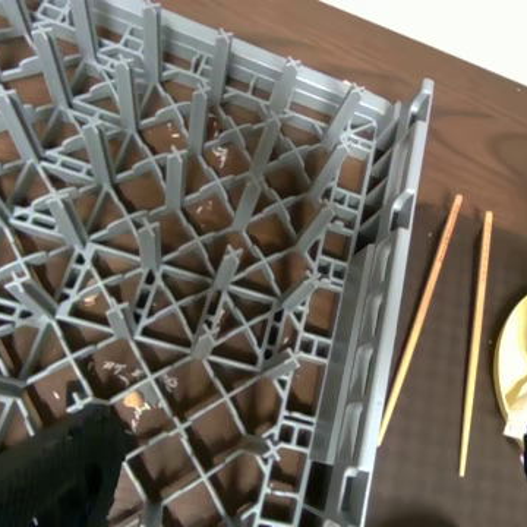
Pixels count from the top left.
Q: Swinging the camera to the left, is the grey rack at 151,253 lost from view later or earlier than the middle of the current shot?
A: later
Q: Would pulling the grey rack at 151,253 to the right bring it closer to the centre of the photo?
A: yes
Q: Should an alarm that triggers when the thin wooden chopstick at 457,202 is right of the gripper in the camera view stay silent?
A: no
